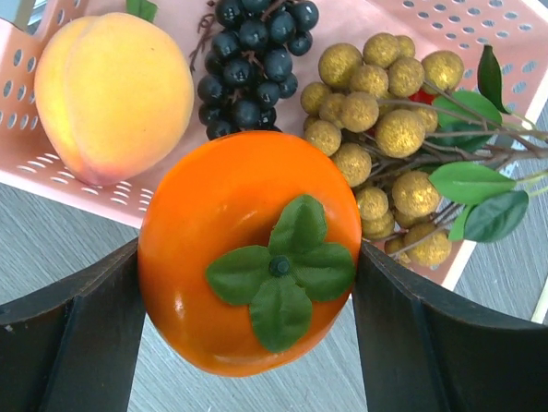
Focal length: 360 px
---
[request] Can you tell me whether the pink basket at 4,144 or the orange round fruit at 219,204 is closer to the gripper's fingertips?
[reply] orange round fruit
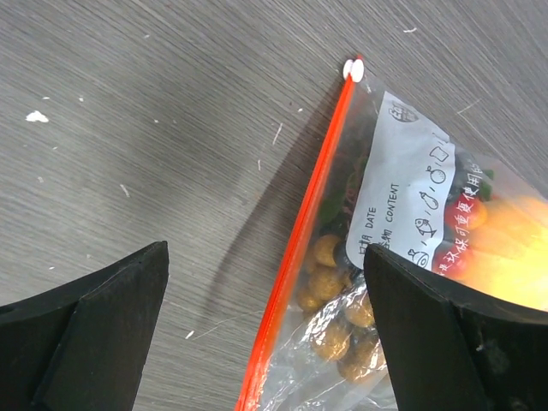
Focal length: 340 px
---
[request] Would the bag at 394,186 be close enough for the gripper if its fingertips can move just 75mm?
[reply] No.
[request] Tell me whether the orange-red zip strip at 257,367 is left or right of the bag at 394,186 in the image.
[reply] left
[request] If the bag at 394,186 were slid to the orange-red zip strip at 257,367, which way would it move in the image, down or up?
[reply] down
